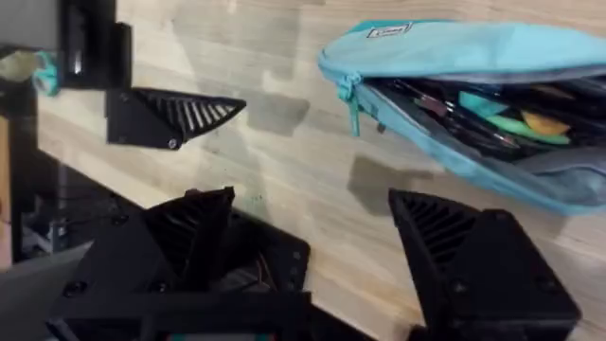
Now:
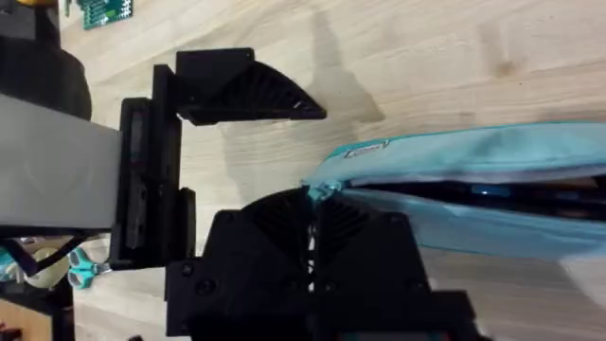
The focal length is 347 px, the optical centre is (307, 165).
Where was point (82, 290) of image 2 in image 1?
[49, 97]
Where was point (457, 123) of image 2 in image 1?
[483, 18]
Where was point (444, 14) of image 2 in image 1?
out of view
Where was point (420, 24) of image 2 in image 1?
out of view
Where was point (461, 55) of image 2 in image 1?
out of view
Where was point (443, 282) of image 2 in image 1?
[409, 164]
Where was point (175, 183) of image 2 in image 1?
moved
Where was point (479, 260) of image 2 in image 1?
hidden
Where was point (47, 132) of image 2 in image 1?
out of view
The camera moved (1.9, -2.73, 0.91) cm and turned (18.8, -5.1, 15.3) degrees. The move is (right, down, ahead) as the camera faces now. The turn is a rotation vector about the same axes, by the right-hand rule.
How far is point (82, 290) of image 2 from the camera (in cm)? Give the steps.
Match in image 1: (49, 97)
Lens distortion: small
Corrected for the turn = (49, 97) rotated by (-18.8, 5.1, -15.3) degrees = (96, 275)
Disparity in y = 275 - 290 = -15 px
Pixels from centre = 275 - 165 = 110 px
Depth = (focal length * move down - pixels from centre * move ahead) / disparity = (347 * (-2.73) - 110 * 0.91) / (-15) = (-947.31 - 100.1) / (-15) = -1047.41 / (-15) = 69.8 cm
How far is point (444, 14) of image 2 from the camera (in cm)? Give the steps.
Match in image 1: out of view, so can't triangulate
Depth by eye ~ 29.4 cm
